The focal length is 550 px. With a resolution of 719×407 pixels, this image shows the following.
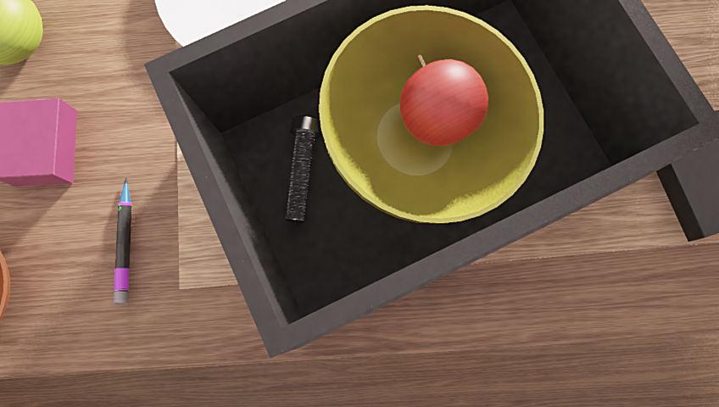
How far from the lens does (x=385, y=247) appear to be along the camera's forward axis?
1.436 feet

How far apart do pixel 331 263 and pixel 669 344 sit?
3.126 ft

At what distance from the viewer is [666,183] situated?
43.5 centimetres

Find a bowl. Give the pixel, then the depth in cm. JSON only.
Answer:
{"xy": [383, 135], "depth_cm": 40.3}

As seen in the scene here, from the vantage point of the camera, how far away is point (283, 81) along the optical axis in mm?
429

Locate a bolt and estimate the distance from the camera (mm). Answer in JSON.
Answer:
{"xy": [301, 165], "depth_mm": 434}

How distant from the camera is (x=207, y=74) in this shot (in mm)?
370

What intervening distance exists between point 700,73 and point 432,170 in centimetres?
25.5

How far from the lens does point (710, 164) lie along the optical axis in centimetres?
42.2

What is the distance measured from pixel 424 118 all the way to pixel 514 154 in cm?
6.9

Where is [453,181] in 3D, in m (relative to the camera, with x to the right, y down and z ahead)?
(0.068, -0.016, 0.397)

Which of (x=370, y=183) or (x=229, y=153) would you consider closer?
(x=370, y=183)

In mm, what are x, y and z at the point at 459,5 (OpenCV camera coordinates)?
(81, -160, 445)

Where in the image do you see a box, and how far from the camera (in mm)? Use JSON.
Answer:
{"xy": [37, 142], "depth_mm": 440}

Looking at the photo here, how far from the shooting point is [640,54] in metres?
0.35

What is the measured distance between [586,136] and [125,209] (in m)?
0.38

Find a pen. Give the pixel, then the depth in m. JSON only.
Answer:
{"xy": [123, 247], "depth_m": 0.439}

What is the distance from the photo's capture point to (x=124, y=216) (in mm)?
444

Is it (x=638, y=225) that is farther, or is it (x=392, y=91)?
(x=638, y=225)

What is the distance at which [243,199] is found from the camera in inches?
16.16
